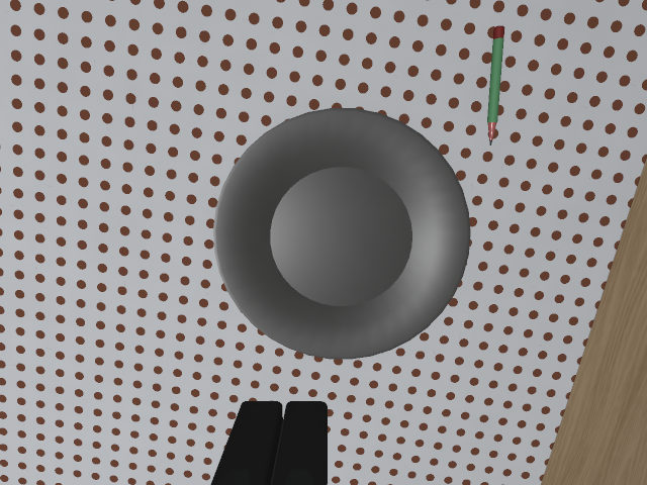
the plate at x=342, y=233 depth from viewpoint = 0.38 metres
the pen at x=495, y=79 depth from viewpoint = 0.34 metres
the spot at x=586, y=452 depth from viewpoint = 1.17 metres
the spot at x=273, y=257 depth from viewpoint = 0.39 metres
the spot at x=445, y=21 depth from viewpoint = 0.34 metres
